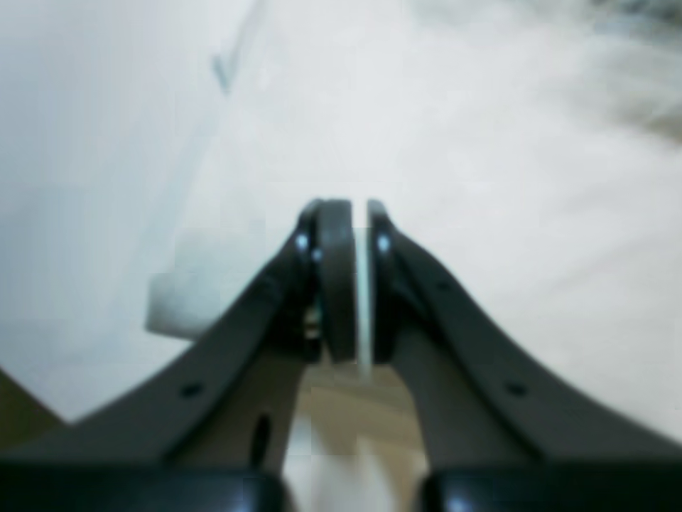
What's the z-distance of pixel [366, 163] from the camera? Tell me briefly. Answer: Roughly 176 millimeters from the viewpoint.
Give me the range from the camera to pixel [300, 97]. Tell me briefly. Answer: Approximately 179 millimeters.
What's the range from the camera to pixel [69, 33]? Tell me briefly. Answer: Around 186 millimeters.
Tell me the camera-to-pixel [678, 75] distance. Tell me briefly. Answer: That's 173 millimeters.
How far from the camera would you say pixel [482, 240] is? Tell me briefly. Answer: Somewhere near 173 millimeters.
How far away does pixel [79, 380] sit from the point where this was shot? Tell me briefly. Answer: 178 millimeters from the camera.
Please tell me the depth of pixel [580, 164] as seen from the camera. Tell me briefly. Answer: I'd estimate 173 millimeters.
